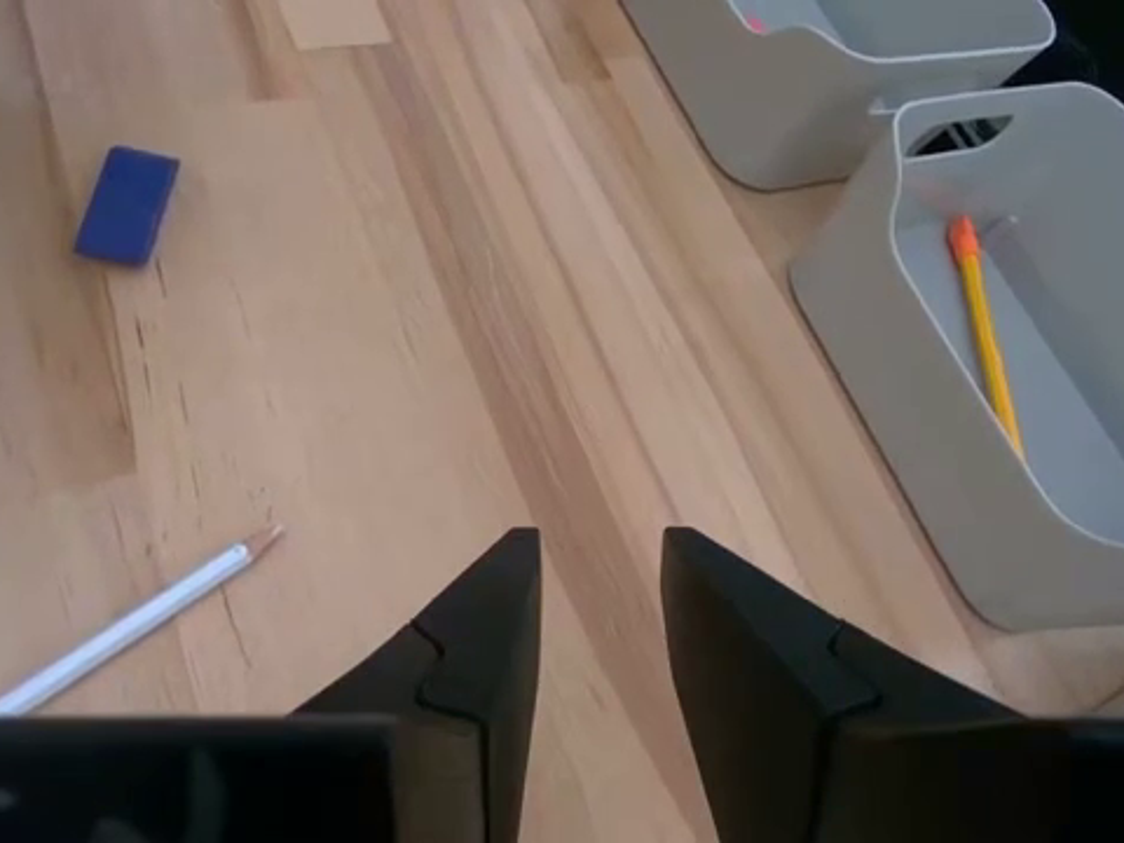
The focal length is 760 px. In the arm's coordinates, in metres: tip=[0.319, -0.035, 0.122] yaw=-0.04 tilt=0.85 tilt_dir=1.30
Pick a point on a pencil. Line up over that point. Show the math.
Pencil: pixel (984, 331)
Going straight down, the gripper lands at: (464, 686)
Error right in the image ≈ 0.227 m
Error up in the image ≈ 0.158 m
Image right, in the arm's axes = (cos(yaw), sin(yaw)) = (cos(-0.04), sin(-0.04)) = (0.999, -0.040)
Image up, in the arm's axes = (-sin(yaw), cos(yaw)) = (0.040, 0.999)
Move = error right · image right + error up · image up = 0.227 · (0.999, -0.040) + 0.158 · (0.040, 0.999) = (0.233, 0.149) m
Goal = tip + move = (0.319, -0.035) + (0.233, 0.149) = (0.552, 0.114) m
Length of the move = √(0.233² + 0.149²) = 0.277 m
Lined up before the move (within 0.02 m)? 0.277 ≥ 0.02, so no
